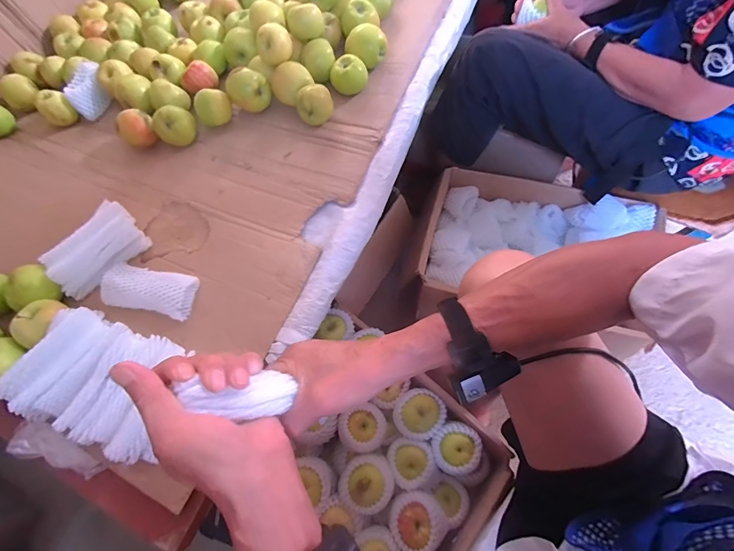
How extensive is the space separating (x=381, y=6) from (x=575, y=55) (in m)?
0.35

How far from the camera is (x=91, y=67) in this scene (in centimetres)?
65.7

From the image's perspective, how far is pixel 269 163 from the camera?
0.58 metres

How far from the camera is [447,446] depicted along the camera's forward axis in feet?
1.83

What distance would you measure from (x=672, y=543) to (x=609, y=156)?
56.2cm

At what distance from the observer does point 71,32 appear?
0.73m

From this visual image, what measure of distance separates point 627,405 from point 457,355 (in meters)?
0.22

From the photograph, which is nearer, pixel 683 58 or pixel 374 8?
pixel 683 58

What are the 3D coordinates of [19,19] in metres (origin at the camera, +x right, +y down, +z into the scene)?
(-0.666, -0.490, 0.702)

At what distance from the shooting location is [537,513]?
57.4 centimetres

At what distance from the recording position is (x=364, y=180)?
0.56 metres

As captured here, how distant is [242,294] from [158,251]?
0.17 metres

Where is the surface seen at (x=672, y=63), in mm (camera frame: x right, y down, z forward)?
(416, -288, 499)

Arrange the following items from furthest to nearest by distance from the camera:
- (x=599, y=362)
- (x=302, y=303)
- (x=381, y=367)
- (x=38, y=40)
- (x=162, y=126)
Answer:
(x=38, y=40) > (x=162, y=126) > (x=302, y=303) > (x=599, y=362) > (x=381, y=367)

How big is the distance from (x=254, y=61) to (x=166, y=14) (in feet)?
0.86

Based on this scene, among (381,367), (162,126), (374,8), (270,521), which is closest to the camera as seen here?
(270,521)

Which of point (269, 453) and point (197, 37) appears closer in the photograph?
point (269, 453)

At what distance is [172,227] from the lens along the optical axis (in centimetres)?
56.4

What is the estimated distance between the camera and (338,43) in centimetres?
66.0

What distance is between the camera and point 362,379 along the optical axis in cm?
31.7

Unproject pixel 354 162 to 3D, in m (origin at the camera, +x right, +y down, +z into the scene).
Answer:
(-0.020, -0.175, 0.569)

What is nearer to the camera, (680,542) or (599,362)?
(680,542)

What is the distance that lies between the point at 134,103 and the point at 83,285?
32.9 centimetres
